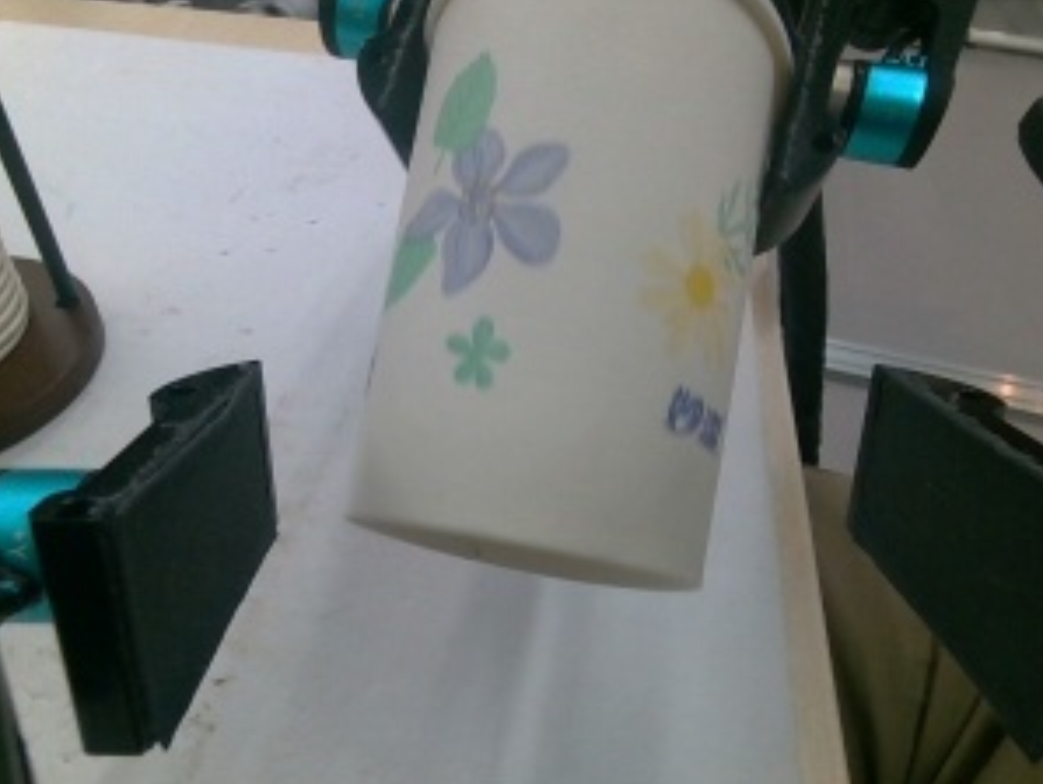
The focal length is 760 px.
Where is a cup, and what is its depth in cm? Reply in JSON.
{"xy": [575, 278], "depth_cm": 9.5}
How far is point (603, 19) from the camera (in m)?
0.098
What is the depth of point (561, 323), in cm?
9.4
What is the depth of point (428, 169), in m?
0.106
